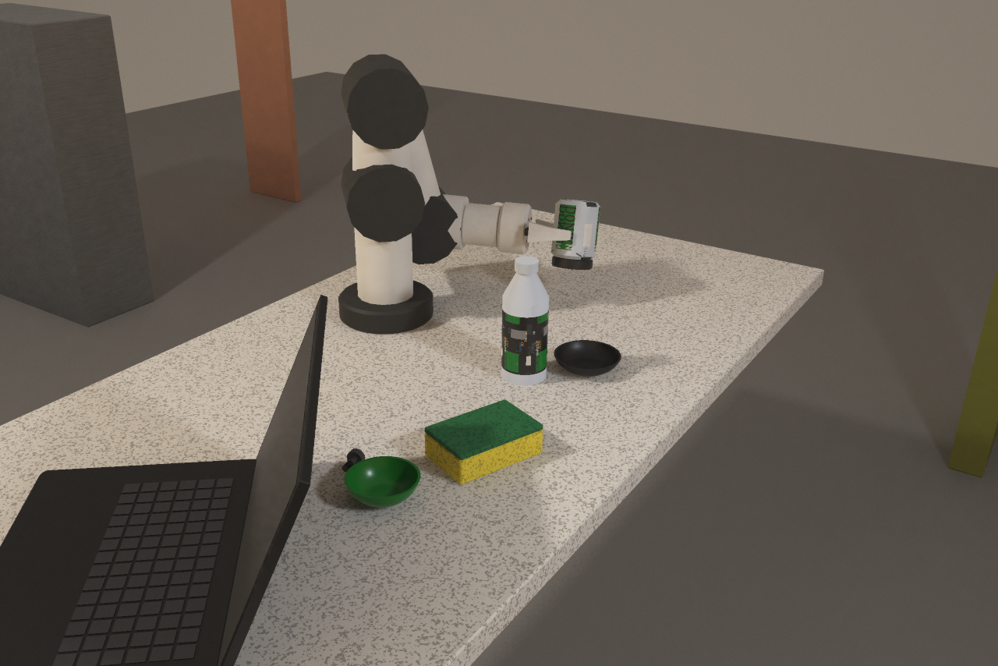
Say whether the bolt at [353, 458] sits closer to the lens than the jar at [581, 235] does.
Yep.
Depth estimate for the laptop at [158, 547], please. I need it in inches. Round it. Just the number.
36
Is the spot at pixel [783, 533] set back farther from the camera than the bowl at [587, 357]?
Yep.
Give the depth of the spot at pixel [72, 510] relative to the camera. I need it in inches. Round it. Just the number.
38
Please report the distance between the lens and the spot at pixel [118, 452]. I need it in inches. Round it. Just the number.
43
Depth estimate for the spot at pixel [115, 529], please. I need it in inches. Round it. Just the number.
37
